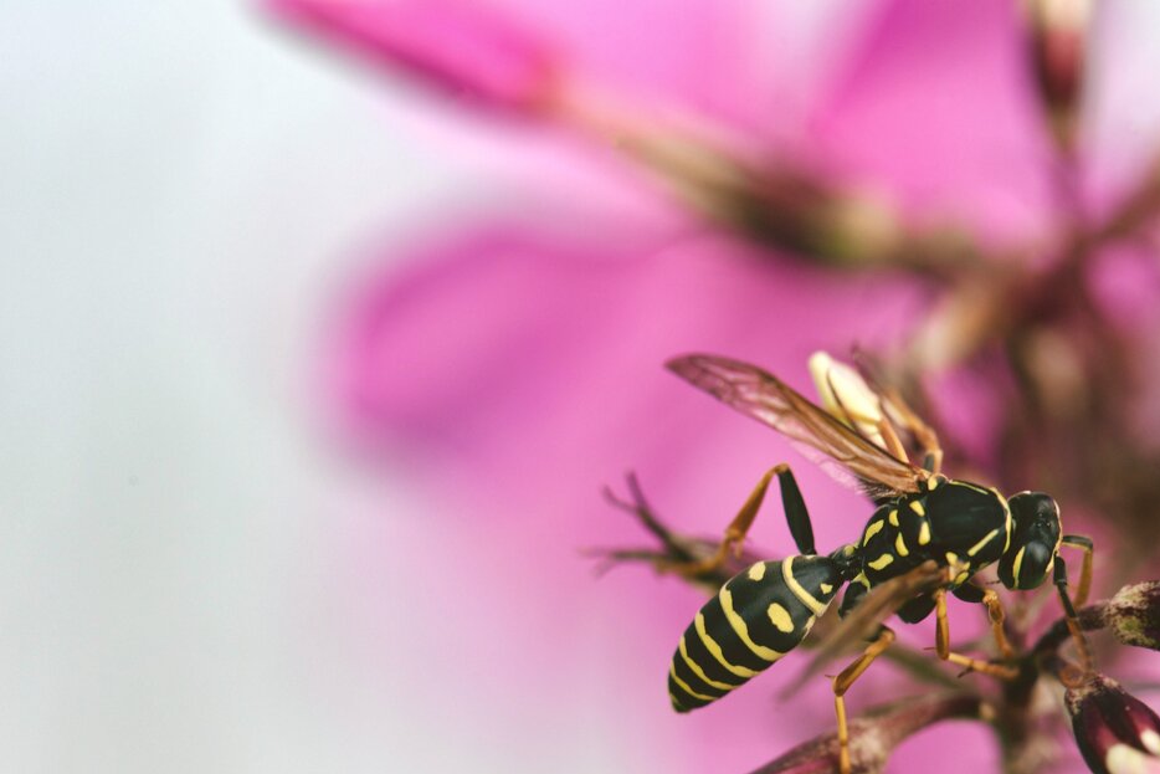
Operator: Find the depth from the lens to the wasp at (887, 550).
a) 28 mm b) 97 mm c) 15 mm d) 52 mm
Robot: b
